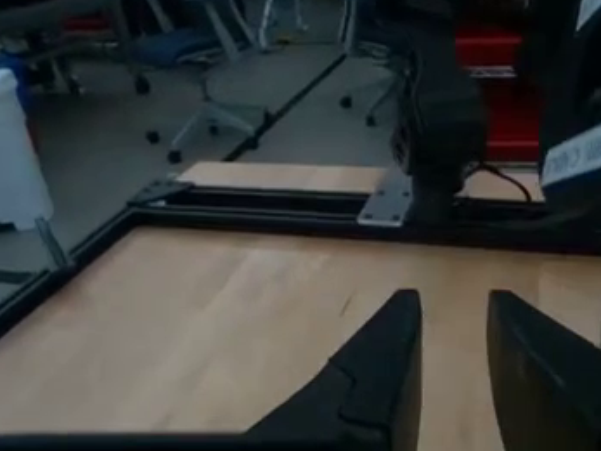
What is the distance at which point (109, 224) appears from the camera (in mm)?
707

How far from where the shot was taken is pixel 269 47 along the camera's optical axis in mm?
4611

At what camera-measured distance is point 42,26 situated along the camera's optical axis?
337.3 centimetres

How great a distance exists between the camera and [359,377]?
0.230 ft

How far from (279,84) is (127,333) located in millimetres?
3460

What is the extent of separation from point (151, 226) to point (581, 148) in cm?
64.7

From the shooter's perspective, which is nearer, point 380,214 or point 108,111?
point 380,214

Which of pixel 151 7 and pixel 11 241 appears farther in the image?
pixel 151 7

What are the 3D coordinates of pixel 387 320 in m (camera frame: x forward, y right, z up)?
(0.089, 0.014, -0.015)

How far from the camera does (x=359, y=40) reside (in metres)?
3.048

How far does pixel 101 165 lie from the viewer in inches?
120.80

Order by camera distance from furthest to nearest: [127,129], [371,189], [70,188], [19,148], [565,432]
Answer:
[127,129] → [70,188] → [19,148] → [371,189] → [565,432]

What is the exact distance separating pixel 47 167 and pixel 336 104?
5.262ft

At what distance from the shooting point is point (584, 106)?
12.7cm

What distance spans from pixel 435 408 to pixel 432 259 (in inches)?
7.80

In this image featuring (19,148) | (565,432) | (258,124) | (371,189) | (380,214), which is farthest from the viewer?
(258,124)

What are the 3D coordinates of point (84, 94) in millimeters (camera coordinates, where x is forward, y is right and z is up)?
(4315, -1509, 935)

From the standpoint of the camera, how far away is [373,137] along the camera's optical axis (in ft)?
9.626

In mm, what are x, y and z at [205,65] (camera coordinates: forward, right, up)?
(3069, -482, 842)

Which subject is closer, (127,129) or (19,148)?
(19,148)

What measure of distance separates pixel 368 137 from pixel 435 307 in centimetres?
251.5

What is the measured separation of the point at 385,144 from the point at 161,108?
170.3 centimetres

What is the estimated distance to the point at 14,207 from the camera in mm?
2518
